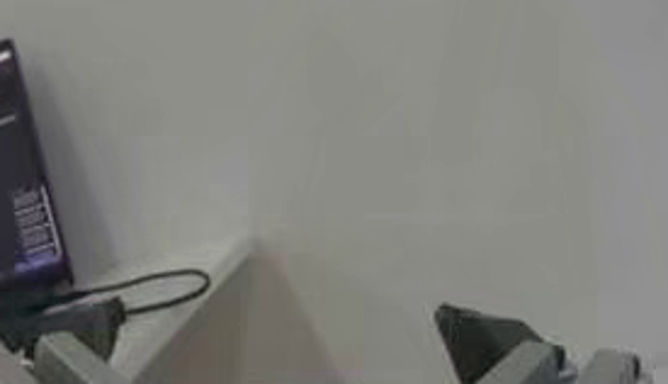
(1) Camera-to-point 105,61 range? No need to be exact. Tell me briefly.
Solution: Depth: 80 centimeters.
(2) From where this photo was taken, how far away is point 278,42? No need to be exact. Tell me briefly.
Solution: Roughly 74 centimeters from the viewpoint.
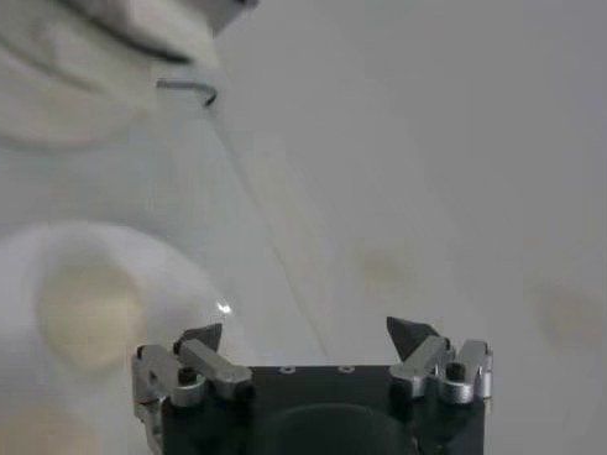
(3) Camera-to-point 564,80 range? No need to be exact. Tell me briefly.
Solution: Depth: 48 centimeters.
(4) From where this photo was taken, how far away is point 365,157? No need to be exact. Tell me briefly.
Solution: Roughly 57 centimeters from the viewpoint.
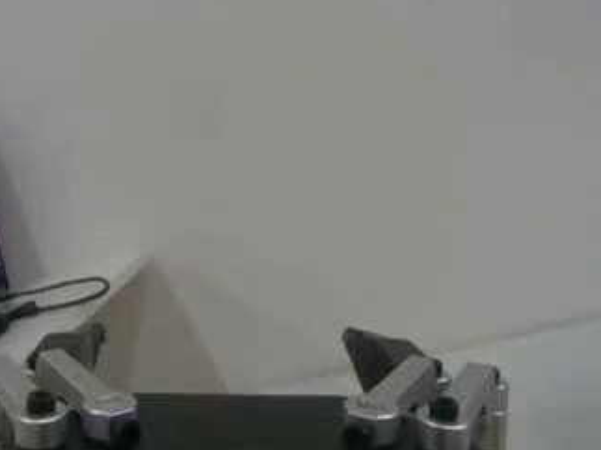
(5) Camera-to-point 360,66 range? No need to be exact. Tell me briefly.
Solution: Depth: 69 centimeters.
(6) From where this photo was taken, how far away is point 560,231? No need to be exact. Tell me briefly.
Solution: Roughly 68 centimeters from the viewpoint.
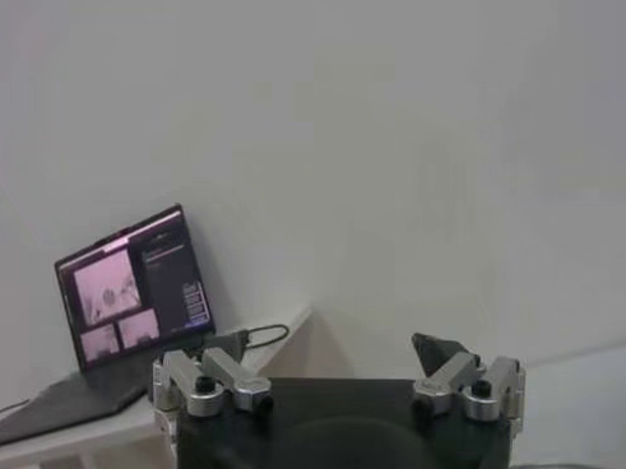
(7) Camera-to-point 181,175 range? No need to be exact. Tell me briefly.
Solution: Depth: 86 centimeters.
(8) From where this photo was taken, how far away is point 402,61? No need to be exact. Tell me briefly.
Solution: Roughly 68 centimeters from the viewpoint.
